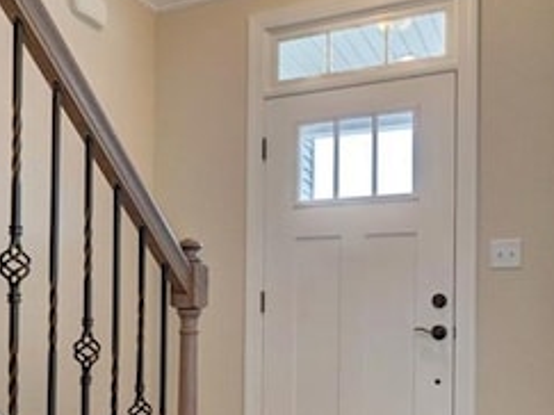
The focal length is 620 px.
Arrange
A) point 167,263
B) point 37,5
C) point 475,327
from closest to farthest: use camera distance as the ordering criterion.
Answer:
point 37,5
point 167,263
point 475,327

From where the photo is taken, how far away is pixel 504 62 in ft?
9.19

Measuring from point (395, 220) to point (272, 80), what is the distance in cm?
96

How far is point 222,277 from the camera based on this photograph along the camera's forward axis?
3165 millimetres

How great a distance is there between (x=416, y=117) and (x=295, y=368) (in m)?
1.30

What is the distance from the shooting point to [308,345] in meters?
2.95

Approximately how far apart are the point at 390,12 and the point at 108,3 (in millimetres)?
1363

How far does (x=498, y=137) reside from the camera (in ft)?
9.05

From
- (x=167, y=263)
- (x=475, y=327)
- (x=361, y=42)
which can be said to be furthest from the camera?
(x=361, y=42)

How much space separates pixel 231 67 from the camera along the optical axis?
3.32m

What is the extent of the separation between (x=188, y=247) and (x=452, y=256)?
154cm

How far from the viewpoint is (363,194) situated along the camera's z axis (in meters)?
2.97

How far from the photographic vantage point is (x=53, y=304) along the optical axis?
3.96 ft

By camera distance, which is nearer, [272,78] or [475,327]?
[475,327]

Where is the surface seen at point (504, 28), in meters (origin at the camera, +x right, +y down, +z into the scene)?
(0.97, -0.73, 2.83)

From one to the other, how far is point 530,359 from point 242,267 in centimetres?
141

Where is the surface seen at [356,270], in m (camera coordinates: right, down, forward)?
(0.38, 0.31, 2.92)

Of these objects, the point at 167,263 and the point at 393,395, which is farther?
the point at 393,395

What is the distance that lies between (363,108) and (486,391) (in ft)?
4.61

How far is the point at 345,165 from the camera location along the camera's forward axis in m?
3.04

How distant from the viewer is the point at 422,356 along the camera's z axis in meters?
2.72

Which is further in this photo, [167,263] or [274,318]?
[274,318]

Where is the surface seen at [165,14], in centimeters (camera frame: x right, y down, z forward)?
(-61, -100, 352)
